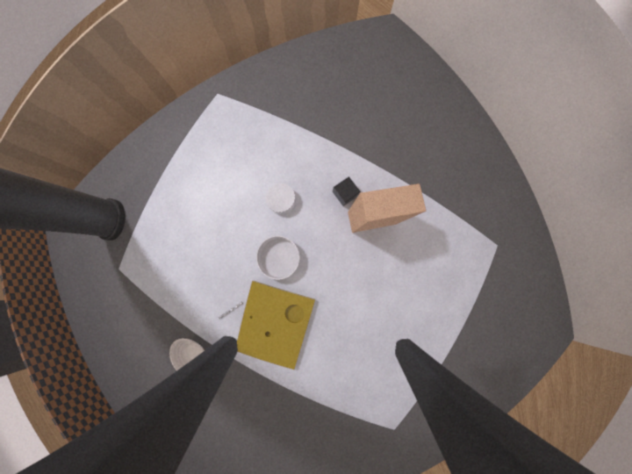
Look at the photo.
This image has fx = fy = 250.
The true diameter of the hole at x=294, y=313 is 0.03 meters.
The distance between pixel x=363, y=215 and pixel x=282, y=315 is 0.21 meters.
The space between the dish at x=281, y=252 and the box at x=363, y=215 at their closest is 0.09 meters.
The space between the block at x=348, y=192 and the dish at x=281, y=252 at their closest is 0.10 meters.
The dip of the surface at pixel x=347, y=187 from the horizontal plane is 0°.
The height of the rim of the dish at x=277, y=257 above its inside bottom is 0.02 meters.
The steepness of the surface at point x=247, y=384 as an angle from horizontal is 0°.
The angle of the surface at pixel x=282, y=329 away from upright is 90°.
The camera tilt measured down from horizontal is 85°.
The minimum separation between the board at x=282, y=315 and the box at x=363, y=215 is 0.12 meters.
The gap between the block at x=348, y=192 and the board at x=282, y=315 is 0.16 meters.
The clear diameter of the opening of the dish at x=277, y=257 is 0.07 meters.
